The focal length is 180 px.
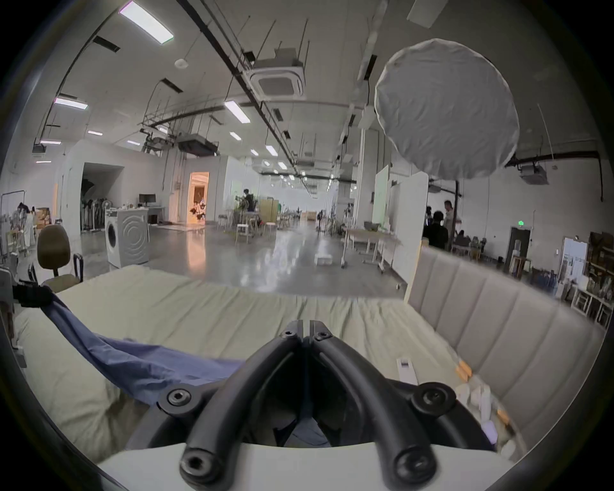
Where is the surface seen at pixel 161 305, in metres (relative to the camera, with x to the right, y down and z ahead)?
(-0.639, 0.262, 0.597)

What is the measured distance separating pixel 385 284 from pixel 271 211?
5096mm

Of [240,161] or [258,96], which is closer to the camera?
[258,96]

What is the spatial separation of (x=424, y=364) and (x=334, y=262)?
11.173 ft

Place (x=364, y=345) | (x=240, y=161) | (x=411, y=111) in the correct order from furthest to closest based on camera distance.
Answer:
(x=240, y=161)
(x=411, y=111)
(x=364, y=345)

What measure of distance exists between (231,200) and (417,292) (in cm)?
741.1

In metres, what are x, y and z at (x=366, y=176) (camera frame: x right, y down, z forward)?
(1.986, -2.286, 5.563)

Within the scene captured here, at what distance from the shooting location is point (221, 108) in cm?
379.9

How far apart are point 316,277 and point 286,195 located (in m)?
5.184

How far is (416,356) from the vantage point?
1.673ft

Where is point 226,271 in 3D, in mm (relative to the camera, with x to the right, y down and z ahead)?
(-1192, 386, 2489)

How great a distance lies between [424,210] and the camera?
2187mm

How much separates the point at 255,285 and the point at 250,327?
1.658 metres

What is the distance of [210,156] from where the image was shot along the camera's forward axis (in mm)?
6300

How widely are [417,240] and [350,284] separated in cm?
118.9

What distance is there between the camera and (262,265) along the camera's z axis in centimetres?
302.2

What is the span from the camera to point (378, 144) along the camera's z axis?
5313 millimetres

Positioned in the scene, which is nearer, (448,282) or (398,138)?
(448,282)

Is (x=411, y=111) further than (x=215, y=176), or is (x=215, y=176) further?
(x=215, y=176)

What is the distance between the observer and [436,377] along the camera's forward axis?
15.24 inches

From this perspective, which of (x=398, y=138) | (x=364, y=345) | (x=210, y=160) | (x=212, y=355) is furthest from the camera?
(x=210, y=160)

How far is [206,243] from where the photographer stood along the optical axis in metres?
3.966

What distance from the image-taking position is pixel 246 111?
3.831m
